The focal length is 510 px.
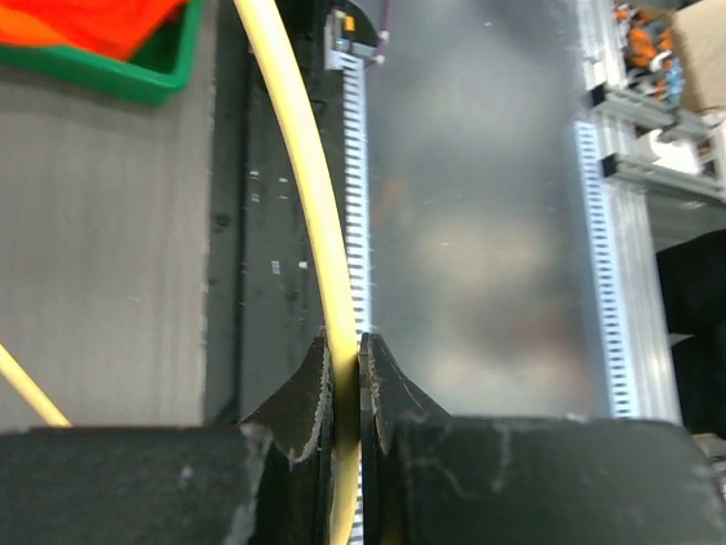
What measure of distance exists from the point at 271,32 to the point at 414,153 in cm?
49.8

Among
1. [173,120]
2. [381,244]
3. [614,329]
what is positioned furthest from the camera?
[614,329]

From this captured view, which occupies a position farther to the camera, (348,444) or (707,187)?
(707,187)

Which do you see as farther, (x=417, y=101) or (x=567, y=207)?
(x=567, y=207)

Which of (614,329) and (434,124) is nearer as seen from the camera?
(434,124)

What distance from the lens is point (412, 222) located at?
1.840ft

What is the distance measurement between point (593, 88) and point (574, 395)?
0.466 m

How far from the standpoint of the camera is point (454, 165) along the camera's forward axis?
608 mm

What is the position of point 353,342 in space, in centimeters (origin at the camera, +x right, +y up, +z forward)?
(-0.2, -1.7, 12.1)

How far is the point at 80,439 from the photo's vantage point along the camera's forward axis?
3.4cm

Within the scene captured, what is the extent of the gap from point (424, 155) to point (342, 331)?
19.74 inches

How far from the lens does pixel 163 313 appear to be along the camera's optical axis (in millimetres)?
427

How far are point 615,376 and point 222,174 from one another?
1.775 feet

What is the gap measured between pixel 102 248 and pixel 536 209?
0.505 m

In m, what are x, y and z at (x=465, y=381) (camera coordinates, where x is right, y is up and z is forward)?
(0.110, -0.117, 0.544)

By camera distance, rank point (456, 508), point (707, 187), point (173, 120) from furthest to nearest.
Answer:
point (707, 187), point (173, 120), point (456, 508)

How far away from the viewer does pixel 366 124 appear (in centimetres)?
56.4

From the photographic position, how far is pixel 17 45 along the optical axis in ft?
1.221

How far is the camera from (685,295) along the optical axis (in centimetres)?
102.0

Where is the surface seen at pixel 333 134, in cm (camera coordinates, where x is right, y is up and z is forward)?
(-3.1, 14.6, 53.9)

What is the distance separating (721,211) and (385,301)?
0.833 meters

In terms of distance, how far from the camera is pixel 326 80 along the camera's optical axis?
1.803 ft

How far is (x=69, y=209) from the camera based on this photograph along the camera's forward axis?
412 mm
